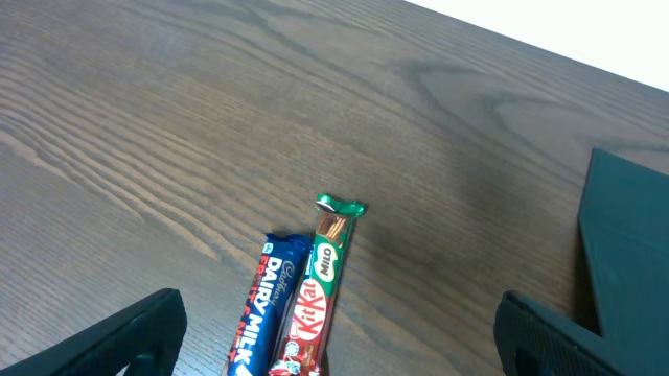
**Report the distance the KitKat bar near (305,339) lies ahead of the fingertips along the gripper's heading.**
0.093 m.

**What's the left-right and up-down distance between where the gripper is pointing and the KitKat bar near (305,339)?**
Left: 0.021 m, down: 0.124 m.

